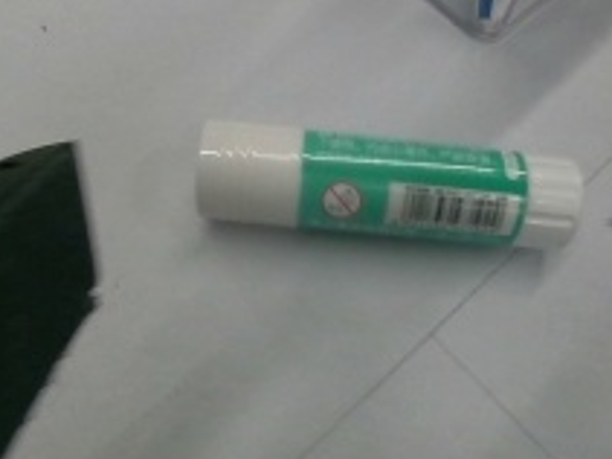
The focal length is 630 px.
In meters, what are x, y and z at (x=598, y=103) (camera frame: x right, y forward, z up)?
(0.093, 0.196, 0.040)

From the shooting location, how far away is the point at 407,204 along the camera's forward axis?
154 millimetres

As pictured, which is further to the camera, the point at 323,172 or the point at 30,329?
the point at 323,172

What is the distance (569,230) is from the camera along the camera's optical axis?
0.513 ft

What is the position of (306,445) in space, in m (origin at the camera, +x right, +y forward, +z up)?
(0.000, 0.151, -0.052)

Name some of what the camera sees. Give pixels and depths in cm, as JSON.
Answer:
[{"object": "glue stick", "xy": [390, 184], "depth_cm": 15.3}]

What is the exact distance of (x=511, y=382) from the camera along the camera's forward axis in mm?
159

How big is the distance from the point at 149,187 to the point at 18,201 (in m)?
0.099

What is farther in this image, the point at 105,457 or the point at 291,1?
the point at 291,1

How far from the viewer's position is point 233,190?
0.510 feet

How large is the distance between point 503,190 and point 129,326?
3.92 inches

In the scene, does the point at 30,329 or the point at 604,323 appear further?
the point at 604,323

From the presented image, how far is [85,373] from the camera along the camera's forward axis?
15.5 centimetres

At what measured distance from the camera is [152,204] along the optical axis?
0.572 feet

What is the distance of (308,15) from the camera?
8.02 inches

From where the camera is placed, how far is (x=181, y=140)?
183 millimetres

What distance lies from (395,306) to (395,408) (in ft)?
0.086

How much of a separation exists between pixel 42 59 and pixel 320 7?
88mm
